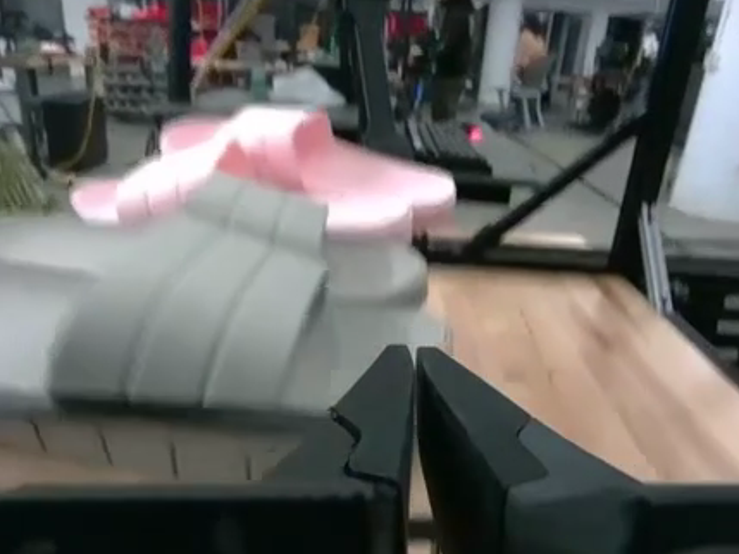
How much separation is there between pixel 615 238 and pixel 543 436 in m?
0.830

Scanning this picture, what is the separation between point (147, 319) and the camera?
0.602 ft

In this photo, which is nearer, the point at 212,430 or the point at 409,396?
the point at 409,396

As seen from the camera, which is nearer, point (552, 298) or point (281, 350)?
point (281, 350)

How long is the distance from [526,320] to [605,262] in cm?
24.3

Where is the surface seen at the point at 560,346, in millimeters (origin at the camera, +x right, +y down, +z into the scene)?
(206, 75, 605)

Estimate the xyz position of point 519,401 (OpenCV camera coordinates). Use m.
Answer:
(0.137, 0.115, 0.514)

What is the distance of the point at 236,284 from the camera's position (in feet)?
0.675

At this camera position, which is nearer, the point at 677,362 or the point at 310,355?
the point at 310,355

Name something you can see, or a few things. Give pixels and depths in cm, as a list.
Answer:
- grey slides [136, 308]: 18.4 cm

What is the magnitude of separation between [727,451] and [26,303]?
20.02 inches

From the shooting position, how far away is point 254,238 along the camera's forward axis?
251mm

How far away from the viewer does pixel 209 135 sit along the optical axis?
0.481 m

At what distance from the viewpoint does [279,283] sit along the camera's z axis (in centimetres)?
21.5

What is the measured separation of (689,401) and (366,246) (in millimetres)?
371

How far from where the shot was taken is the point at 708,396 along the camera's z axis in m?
0.528

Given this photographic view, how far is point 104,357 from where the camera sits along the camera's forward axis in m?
0.178

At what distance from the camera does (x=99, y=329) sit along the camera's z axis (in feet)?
0.588
